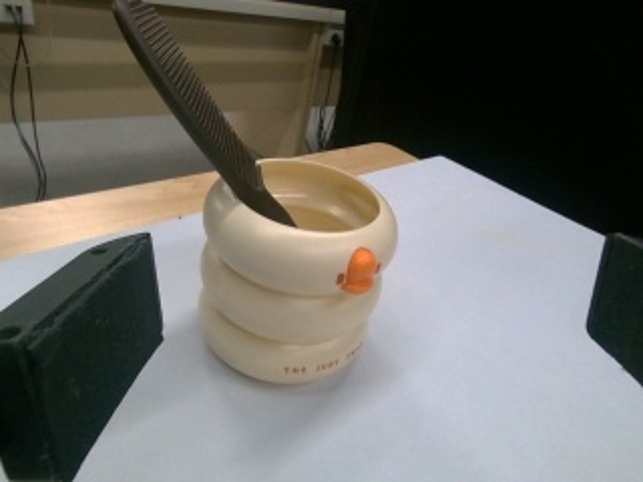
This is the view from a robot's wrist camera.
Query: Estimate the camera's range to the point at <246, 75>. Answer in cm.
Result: 164.2 centimeters
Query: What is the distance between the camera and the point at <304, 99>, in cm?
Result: 187.5 centimeters
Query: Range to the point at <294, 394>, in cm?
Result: 24.2 centimeters
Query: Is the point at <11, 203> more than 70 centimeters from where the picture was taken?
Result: yes
